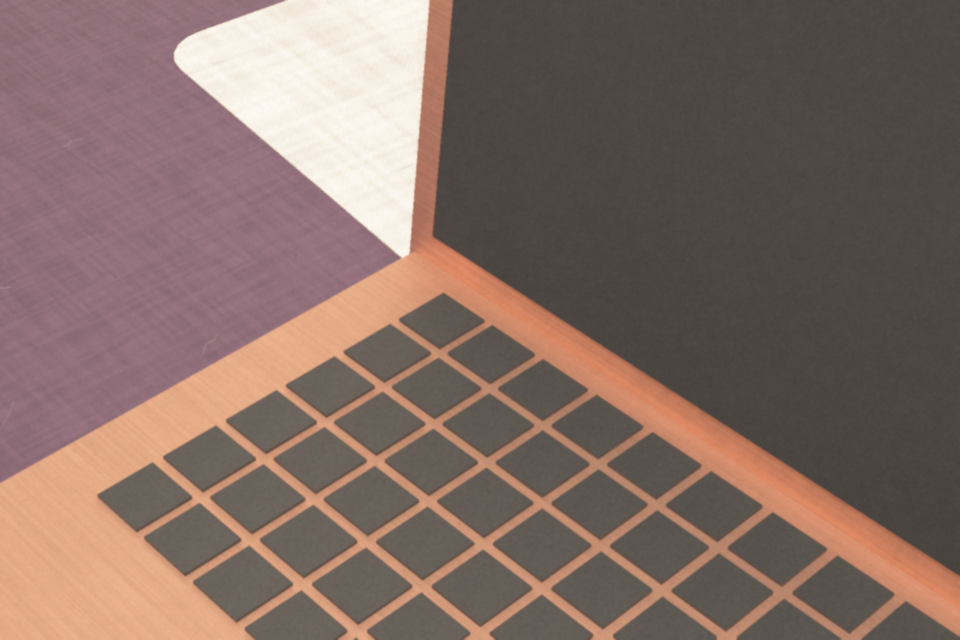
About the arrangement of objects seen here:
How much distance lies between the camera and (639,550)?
16.42 inches

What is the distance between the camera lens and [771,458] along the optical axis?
0.431m

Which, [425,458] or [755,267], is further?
[425,458]

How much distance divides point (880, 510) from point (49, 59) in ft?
1.097

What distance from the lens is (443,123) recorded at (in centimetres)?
47.8

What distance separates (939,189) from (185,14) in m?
0.338

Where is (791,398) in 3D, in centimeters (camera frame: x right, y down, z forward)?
(7.1, 1.8, 41.9)

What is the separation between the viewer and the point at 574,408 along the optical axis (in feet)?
1.497

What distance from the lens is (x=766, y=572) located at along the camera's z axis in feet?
1.350

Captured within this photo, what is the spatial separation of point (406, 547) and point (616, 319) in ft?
0.266

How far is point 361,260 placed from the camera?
1.720ft

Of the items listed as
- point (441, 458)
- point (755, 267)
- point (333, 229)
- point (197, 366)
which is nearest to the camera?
point (755, 267)

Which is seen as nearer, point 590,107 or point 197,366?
point 590,107

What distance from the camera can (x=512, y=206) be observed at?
469 millimetres

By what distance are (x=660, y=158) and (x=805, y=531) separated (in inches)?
3.65

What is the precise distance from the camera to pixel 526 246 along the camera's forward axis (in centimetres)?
47.0

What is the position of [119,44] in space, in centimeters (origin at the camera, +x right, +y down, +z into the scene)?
(-12.2, -9.3, 61.8)

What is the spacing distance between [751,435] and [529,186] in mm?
85

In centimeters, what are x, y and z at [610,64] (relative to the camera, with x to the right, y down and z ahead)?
(3.0, -6.0, 42.6)

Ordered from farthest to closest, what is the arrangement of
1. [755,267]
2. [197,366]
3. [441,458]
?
1. [197,366]
2. [441,458]
3. [755,267]

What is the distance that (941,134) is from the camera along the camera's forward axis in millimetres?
365

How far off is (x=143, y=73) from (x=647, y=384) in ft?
0.770
